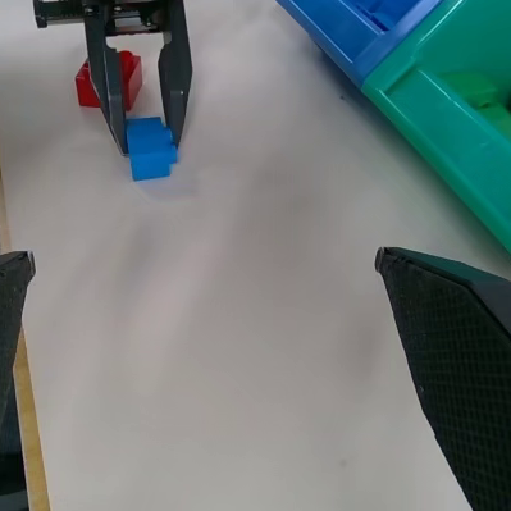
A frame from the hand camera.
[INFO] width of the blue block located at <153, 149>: 2.2 cm
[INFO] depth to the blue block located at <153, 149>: 24.5 cm
